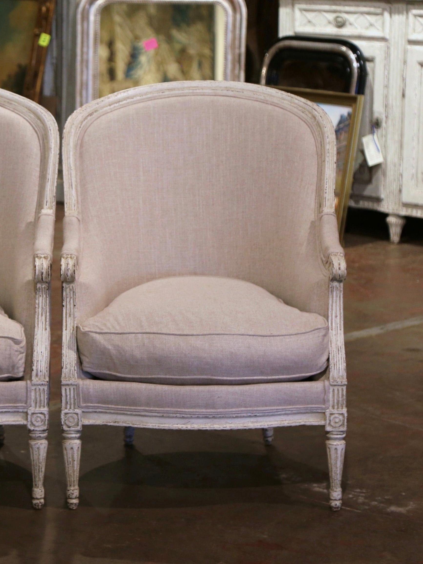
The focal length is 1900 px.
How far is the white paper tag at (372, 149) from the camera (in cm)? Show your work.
Edges: (368, 134), (376, 164)
Physical size ≈ 15.3 cm
Size in pixels = sqrt((376 - 368)^2 + (164 - 134)^2) = 31 px
Distance = focal length * physical size / size in pixels = 1900 * 15.3 / 31 = 937.7 cm
